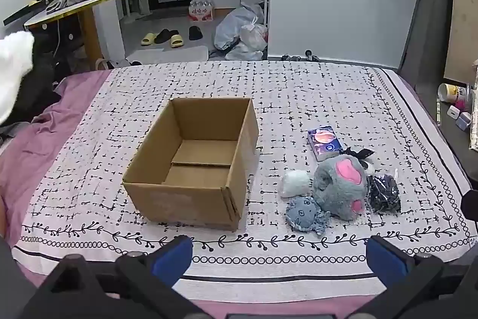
[request] Given a 3 centimeters finger opening, is the blue knitted octopus too wide? Write 1 for yes and 0 for no.
[reply] 1
[request] Give the horizontal direction the small blue box at [325, 142] has to move in to be centred in the image.
[reply] left
[request] Which way does the small blue box at [325, 142] have to go in the picture to reach the blue knitted octopus? Up or down?
[reply] down
[request] If the small white fluffy ball at [296, 182] had to go to where the small blue box at [325, 142] is, what would the move be in the camera's left/right, up/down and forward/back directions? A rough figure will do.
[reply] 6 centimeters to the right, then 8 centimeters up, then 11 centimeters forward
